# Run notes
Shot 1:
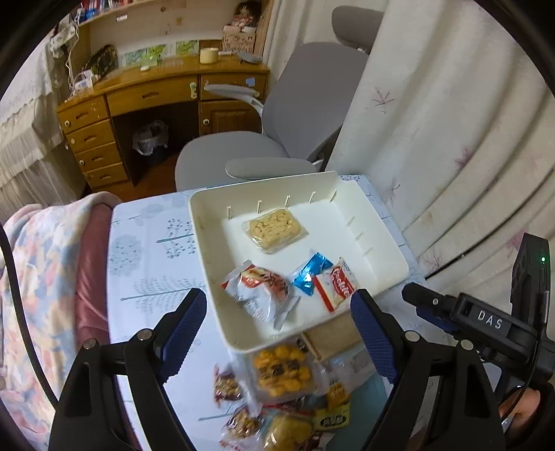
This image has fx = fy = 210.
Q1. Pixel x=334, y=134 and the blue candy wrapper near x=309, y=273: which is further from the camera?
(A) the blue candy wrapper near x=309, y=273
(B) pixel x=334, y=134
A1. B

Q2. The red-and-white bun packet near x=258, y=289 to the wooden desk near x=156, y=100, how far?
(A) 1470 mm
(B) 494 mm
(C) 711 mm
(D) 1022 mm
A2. D

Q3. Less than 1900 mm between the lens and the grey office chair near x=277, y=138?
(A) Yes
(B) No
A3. A

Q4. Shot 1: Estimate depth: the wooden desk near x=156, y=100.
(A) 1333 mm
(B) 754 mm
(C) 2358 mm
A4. B

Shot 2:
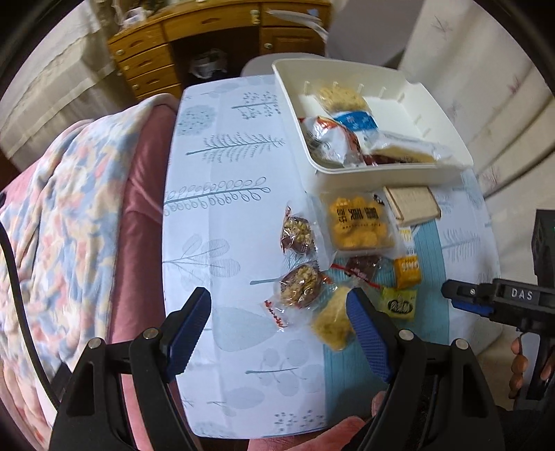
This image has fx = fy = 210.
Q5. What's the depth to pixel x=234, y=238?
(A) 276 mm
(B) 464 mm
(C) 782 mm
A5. A

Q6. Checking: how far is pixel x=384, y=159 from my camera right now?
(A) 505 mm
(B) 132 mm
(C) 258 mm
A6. C

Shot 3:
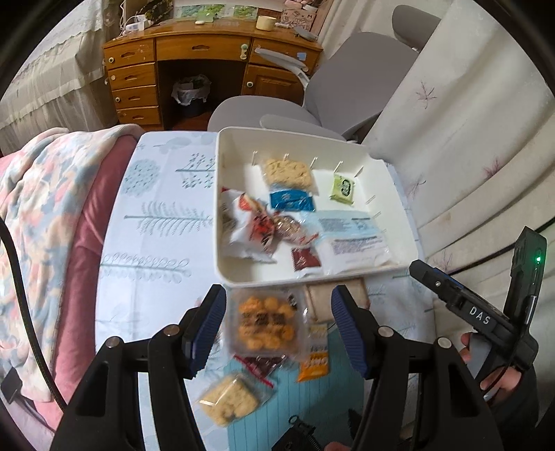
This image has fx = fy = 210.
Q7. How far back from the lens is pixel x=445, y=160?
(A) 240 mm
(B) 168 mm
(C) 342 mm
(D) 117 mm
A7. C

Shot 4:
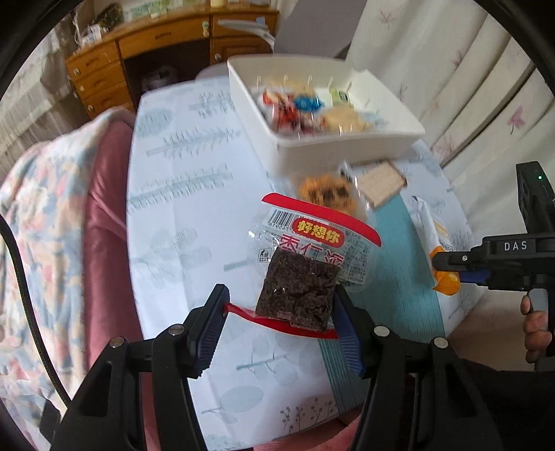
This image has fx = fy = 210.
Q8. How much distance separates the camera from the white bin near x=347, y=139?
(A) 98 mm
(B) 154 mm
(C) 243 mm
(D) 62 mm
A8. C

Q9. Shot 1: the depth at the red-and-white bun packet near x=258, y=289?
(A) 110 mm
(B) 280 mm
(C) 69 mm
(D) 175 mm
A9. B

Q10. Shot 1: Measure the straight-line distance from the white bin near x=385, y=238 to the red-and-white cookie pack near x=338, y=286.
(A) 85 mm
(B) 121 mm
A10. B

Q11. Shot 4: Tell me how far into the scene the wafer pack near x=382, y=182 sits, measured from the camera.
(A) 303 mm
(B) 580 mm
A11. A

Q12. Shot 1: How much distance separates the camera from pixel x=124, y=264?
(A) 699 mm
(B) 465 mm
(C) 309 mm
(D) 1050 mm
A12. C

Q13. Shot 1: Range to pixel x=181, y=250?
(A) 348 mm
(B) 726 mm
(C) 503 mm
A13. A

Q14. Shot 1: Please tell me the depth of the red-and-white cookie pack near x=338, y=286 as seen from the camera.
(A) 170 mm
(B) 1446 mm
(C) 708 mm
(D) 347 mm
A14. D

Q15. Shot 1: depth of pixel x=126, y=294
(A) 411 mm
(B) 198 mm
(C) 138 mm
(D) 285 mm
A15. D

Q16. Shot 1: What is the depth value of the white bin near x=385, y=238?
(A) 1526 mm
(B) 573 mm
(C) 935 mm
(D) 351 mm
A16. D

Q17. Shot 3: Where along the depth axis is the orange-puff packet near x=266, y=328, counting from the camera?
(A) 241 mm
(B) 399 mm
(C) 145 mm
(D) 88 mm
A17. A

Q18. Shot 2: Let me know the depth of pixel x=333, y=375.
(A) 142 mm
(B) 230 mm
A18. B

